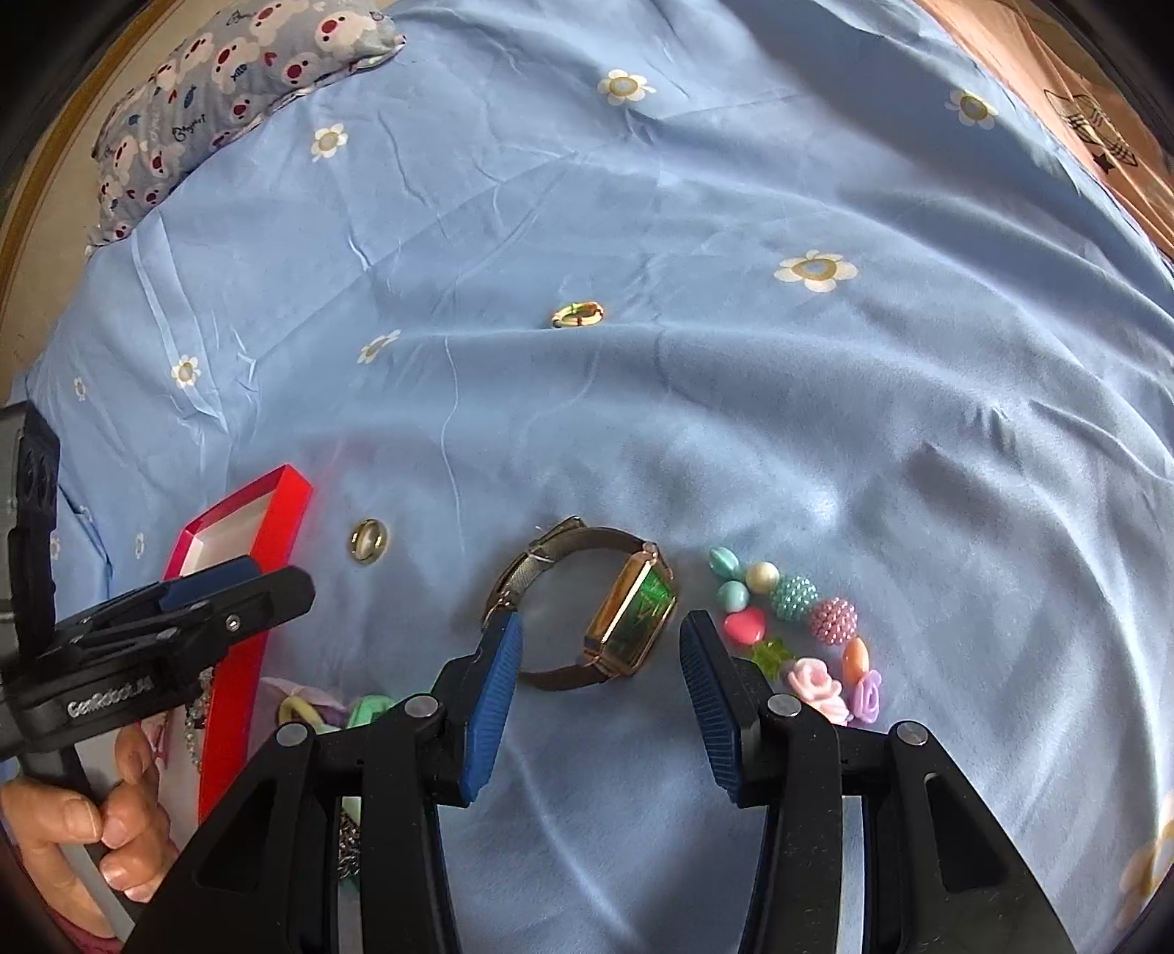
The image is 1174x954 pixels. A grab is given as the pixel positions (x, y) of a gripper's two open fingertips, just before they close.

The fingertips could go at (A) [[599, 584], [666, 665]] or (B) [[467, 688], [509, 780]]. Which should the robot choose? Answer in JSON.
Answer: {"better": "A", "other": "misses"}

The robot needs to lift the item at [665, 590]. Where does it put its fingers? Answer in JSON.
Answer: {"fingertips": [[583, 603], [654, 683]]}

